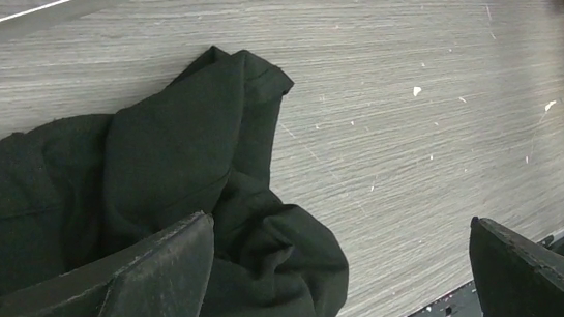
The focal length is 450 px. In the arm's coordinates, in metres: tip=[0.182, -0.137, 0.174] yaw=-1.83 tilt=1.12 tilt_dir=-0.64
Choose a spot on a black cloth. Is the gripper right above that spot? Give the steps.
Black cloth: pixel (81, 185)
Going straight down, the gripper lands at: (186, 221)
Gap right in the image ≈ -0.064 m
Gap up in the image ≈ 0.016 m
Image right, in the arm's axes = (cos(yaw), sin(yaw)) = (cos(-1.83), sin(-1.83)) = (-0.256, -0.967)
Image up, in the arm's axes = (-sin(yaw), cos(yaw)) = (0.967, -0.256)
Move = gap right × image right + gap up × image up = -0.064 × (-0.256, -0.967) + 0.016 × (0.967, -0.256) = (0.032, 0.058) m
Target = tip + move = (0.182, -0.137) + (0.032, 0.058) = (0.214, -0.079) m
Distance to move = √(0.032² + 0.058²) = 0.066 m
Lined up (within 0.02 m)? 0.066 ≥ 0.02, so no
